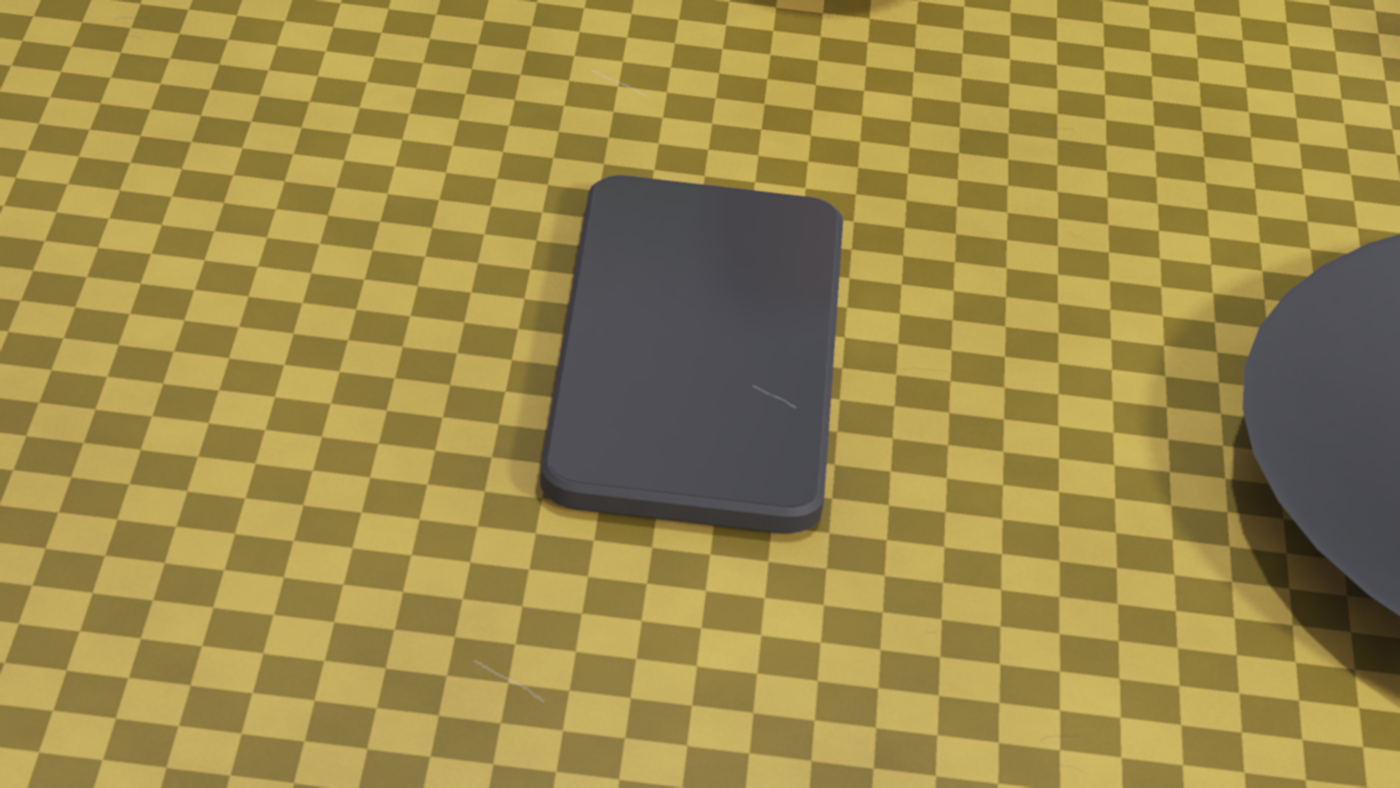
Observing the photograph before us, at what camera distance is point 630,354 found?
964 mm

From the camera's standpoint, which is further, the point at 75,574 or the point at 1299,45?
the point at 1299,45

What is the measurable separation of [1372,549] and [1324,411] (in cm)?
5.9

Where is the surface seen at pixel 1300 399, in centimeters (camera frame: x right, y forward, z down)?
(15.5, 96.3, 0.1)

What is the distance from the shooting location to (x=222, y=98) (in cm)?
106.2

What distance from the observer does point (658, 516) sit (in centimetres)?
92.0

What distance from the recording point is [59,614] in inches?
34.29

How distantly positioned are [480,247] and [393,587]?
5.90 inches

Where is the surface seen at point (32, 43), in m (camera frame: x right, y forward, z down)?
(-0.193, 1.077, -0.101)

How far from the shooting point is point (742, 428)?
942mm

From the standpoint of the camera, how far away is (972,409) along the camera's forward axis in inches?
38.29

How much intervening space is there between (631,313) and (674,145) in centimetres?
9.9

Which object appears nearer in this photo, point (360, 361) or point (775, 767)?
point (775, 767)

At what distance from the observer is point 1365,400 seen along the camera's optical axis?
976 millimetres

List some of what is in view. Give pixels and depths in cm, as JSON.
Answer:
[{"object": "phone", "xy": [697, 357], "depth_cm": 96.6}]

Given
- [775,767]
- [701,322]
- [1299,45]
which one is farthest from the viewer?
[1299,45]

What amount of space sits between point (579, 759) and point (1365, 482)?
0.228 meters

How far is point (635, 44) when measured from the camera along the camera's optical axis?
3.637 ft
